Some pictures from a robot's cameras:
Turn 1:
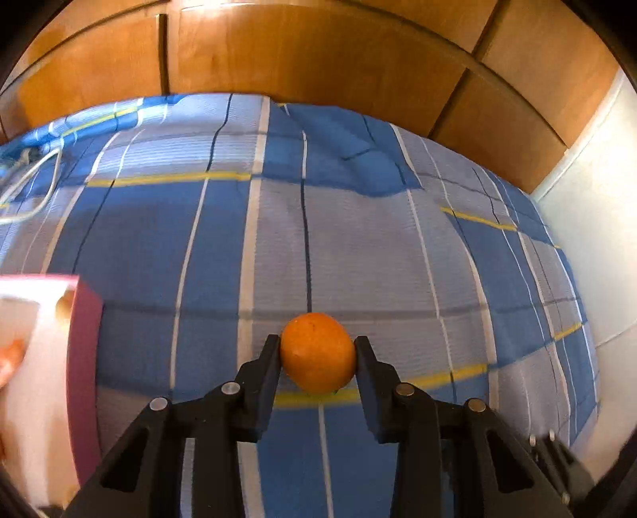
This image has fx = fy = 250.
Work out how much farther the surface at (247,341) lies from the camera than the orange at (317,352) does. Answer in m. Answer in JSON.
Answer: {"answer_m": 0.025}
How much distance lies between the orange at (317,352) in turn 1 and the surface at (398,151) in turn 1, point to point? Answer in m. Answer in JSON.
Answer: {"answer_m": 0.234}
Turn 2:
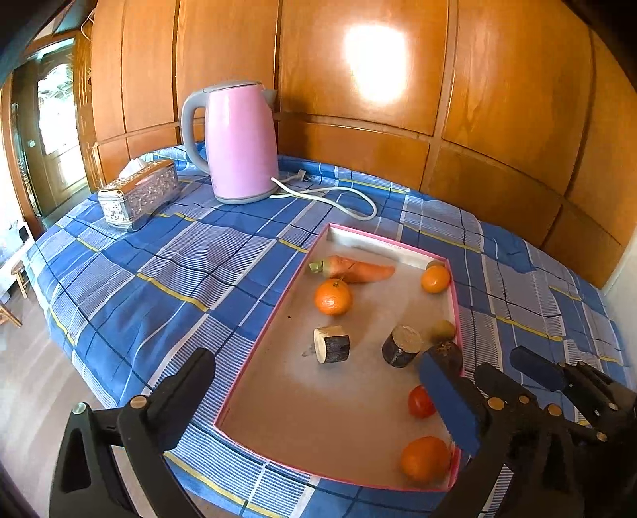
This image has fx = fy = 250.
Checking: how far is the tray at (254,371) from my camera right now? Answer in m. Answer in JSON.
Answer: {"answer_m": 0.198}
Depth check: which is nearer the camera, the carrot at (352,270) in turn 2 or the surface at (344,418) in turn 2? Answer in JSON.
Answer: {"answer": "surface at (344,418) in turn 2"}
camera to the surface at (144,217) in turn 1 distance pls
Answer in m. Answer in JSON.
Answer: {"answer_m": 0.140}
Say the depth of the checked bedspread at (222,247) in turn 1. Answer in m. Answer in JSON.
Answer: {"answer_m": 0.145}
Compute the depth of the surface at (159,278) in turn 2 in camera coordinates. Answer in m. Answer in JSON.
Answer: {"answer_m": 0.284}
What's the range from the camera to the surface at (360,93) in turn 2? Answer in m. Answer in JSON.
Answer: {"answer_m": 0.414}
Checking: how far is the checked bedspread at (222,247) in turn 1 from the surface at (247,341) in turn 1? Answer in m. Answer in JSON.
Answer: {"answer_m": 0.061}
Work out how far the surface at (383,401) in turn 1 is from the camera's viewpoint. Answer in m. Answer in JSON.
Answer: {"answer_m": 0.069}
